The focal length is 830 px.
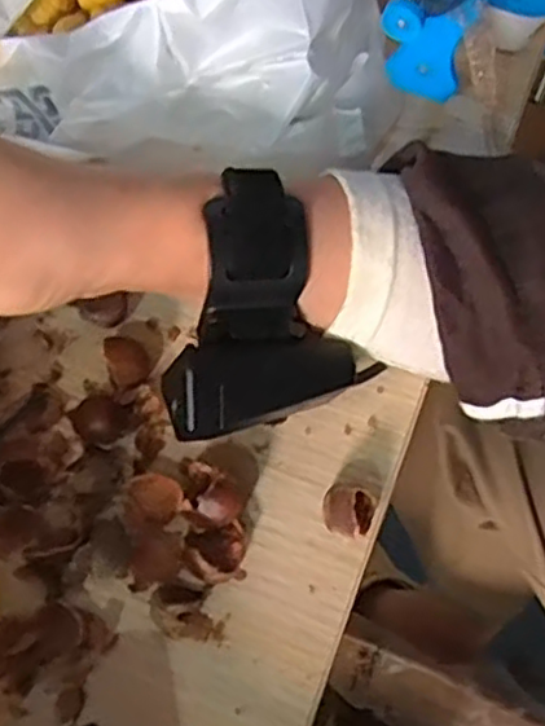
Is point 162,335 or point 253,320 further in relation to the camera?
point 162,335

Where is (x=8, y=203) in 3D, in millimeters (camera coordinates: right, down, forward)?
(-86, -52, 270)

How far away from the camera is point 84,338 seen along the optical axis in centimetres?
36.0

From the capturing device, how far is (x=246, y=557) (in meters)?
0.320

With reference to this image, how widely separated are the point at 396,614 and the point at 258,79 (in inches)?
26.00

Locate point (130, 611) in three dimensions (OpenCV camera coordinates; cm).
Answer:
(-5.3, 9.2, 31.3)

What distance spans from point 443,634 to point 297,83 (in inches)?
25.92

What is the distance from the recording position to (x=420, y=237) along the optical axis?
297mm

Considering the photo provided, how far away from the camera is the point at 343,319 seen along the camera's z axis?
1.028ft

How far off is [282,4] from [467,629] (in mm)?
699

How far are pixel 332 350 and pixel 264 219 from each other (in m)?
0.063

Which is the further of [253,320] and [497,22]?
[497,22]

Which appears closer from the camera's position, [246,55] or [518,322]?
[518,322]

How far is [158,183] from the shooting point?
0.949 feet

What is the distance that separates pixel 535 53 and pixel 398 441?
9.11 inches

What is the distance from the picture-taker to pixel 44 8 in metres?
0.409

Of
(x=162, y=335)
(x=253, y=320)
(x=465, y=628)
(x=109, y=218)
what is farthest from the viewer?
(x=465, y=628)

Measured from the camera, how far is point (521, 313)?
299 mm

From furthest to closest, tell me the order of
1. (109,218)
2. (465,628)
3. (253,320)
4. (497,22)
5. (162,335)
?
(465,628), (497,22), (162,335), (253,320), (109,218)

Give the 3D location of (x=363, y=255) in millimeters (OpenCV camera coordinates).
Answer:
(33, -39, 298)

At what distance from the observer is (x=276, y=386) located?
30.8 cm

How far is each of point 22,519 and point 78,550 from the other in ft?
0.105

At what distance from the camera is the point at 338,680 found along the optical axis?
732mm
